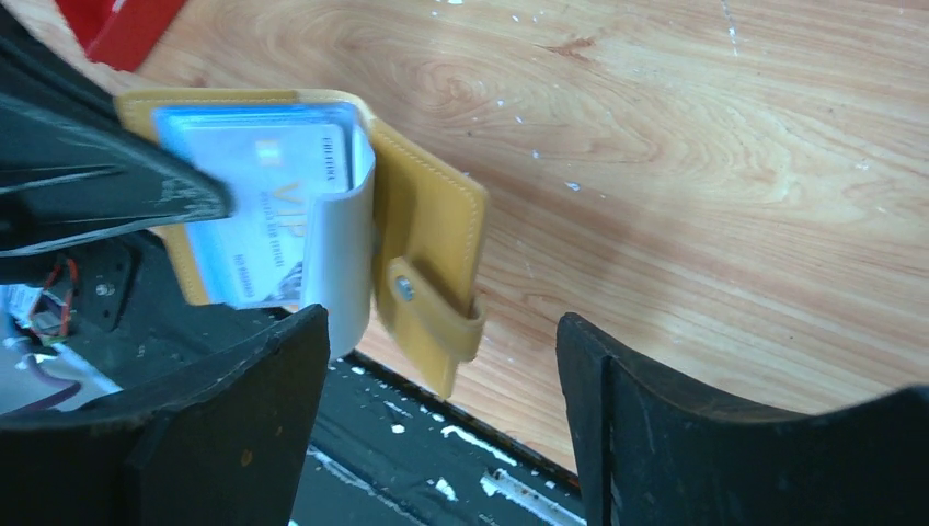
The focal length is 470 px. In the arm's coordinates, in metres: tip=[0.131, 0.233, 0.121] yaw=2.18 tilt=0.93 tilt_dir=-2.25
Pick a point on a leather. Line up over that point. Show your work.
Leather: at (431, 202)
Spot straight below the gripper: (449, 314)
Error right in the picture ≈ -0.003 m
Error up in the picture ≈ 0.036 m
Picture right, in the arm's axes = (cos(yaw), sin(yaw)) = (cos(2.18), sin(2.18)) = (-0.572, 0.820)
Picture up, in the arm's axes = (-sin(yaw), cos(yaw)) = (-0.820, -0.572)
Move = error right * picture right + error up * picture up = -0.003 * (-0.572, 0.820) + 0.036 * (-0.820, -0.572) = (-0.028, -0.023) m
New position = tip + move = (0.131, 0.233) + (-0.028, -0.023) = (0.103, 0.210) m
Distance to move = sqrt((-0.028)^2 + (-0.023)^2) = 0.036 m
Lined up before the move (within 0.02 m)? 0.036 >= 0.02, so no
